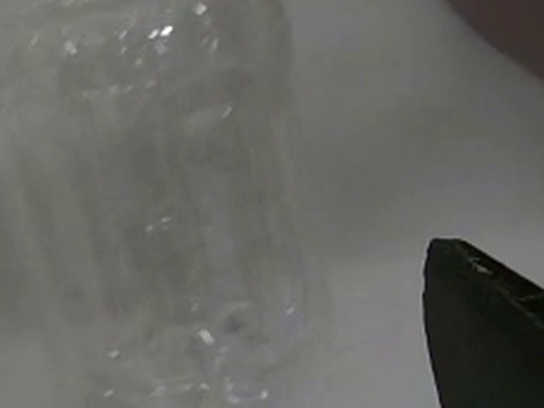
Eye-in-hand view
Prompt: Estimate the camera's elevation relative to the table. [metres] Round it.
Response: ~0.21 metres.

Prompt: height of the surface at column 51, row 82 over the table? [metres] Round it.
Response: ~0.05 metres.

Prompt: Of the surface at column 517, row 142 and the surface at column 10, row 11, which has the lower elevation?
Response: The surface at column 517, row 142.

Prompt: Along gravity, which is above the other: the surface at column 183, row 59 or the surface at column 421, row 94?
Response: The surface at column 183, row 59.

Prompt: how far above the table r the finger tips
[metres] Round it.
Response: ~0.08 metres.

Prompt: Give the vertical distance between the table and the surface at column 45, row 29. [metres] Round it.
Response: ~0.05 metres.

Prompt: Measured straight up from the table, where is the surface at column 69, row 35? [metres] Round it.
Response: ~0.06 metres.

